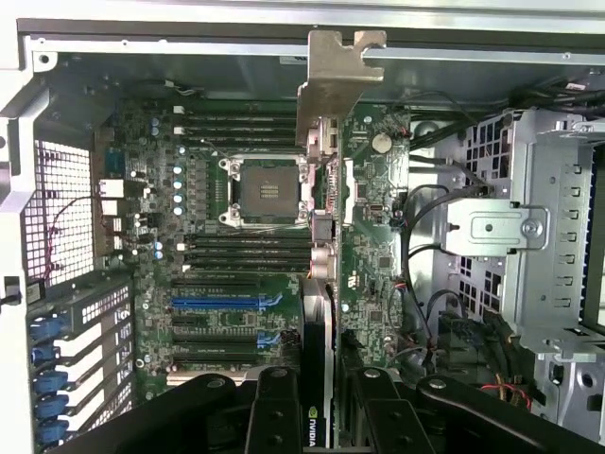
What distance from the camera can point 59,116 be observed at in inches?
10.47

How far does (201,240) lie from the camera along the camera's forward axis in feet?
1.256

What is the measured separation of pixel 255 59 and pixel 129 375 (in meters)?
0.331

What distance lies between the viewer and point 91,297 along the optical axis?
31.2 cm

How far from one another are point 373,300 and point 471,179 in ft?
0.521

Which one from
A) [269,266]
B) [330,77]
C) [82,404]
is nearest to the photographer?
[330,77]

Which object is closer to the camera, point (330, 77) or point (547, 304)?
point (330, 77)

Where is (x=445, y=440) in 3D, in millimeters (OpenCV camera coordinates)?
(37, 54, 96)

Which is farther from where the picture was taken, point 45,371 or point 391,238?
point 391,238

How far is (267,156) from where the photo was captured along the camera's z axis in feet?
1.240

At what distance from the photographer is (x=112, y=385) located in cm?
34.9

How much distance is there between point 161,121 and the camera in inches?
14.68

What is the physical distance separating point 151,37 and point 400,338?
1.145ft

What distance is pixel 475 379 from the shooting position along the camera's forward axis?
1.079 feet

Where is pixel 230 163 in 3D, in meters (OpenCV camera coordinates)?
(-0.072, -0.069, 0.376)

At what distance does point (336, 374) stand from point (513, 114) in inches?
11.15

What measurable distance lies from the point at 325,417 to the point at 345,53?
0.119m

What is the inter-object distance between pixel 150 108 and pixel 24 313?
0.731 feet

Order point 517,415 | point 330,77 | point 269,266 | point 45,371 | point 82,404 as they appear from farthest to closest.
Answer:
point 269,266
point 82,404
point 45,371
point 330,77
point 517,415

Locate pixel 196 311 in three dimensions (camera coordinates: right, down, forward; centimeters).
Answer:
(-11.1, 8.5, 39.2)

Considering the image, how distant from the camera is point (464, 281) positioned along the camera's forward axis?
1.281 feet

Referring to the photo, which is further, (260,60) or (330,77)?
(260,60)

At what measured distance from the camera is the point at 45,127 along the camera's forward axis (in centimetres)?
26.0
